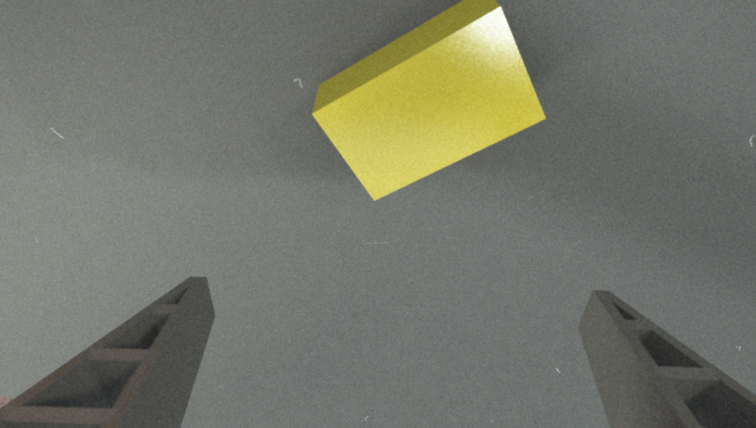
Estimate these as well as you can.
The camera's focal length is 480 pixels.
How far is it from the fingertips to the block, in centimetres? 6.0
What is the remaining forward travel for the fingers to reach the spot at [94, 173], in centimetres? 6.2
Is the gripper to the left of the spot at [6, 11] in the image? No.
